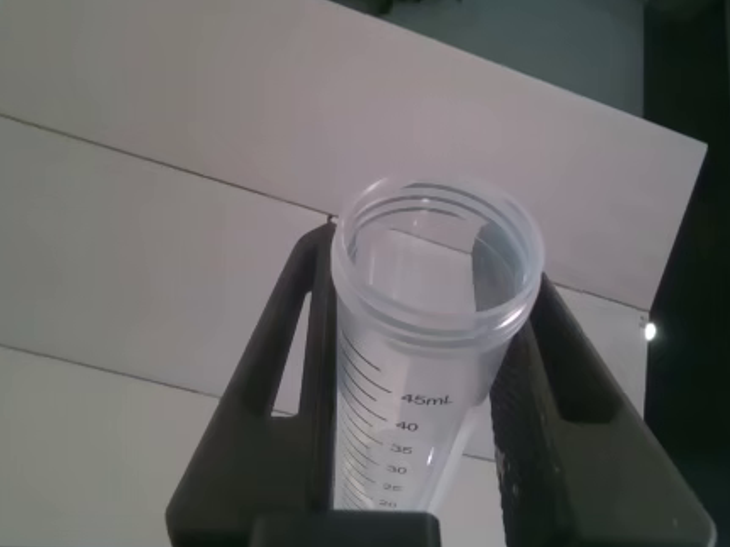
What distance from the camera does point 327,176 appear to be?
1105 millimetres

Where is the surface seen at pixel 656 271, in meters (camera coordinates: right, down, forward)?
(0.687, -0.004, 1.294)

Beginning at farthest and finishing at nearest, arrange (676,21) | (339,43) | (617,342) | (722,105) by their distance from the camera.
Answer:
1. (676,21)
2. (722,105)
3. (617,342)
4. (339,43)

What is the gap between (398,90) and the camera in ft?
3.662

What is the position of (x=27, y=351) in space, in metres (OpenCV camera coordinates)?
(-0.563, 0.130, 0.908)

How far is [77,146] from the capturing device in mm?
1010

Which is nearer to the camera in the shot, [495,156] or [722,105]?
[495,156]

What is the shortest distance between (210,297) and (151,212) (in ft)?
0.637

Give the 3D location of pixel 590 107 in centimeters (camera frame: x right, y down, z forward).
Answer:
(49.7, -36.6, 120.9)

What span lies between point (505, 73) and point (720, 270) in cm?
316.4

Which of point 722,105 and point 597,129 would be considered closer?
point 597,129

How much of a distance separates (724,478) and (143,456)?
12.093 feet

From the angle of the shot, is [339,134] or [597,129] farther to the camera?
[597,129]

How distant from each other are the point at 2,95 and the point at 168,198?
0.348m

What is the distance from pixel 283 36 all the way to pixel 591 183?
0.737 meters

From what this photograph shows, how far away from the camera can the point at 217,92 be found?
1.060 m

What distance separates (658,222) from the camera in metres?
1.274

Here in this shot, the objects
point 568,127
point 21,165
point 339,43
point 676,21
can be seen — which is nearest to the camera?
point 21,165

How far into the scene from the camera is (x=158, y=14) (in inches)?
40.66

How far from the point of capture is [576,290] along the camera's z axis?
127.9 centimetres

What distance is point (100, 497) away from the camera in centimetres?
73.4

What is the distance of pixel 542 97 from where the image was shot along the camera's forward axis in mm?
1189

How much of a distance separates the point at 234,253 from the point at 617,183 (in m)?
0.858
